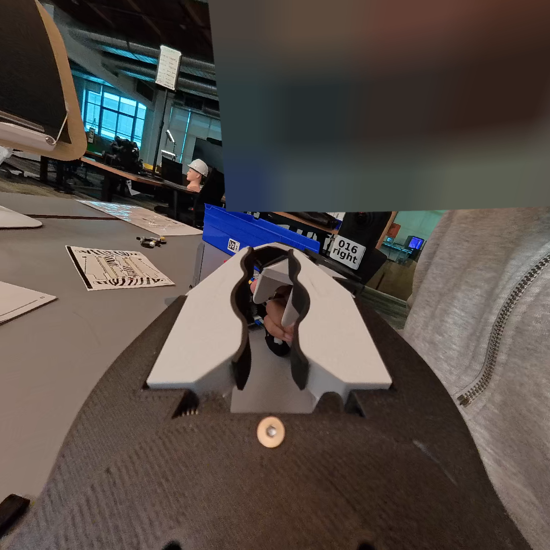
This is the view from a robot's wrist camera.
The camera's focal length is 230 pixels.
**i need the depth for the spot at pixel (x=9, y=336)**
The spot at pixel (x=9, y=336) sits about 18.1 centimeters away.

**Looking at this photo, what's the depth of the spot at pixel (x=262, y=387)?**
It's roughly 21.7 centimeters from the lens.

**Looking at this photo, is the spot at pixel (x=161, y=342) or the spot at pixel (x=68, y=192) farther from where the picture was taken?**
The spot at pixel (x=68, y=192) is the more distant one.

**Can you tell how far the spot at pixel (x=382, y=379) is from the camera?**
It's about 6.5 centimeters away.

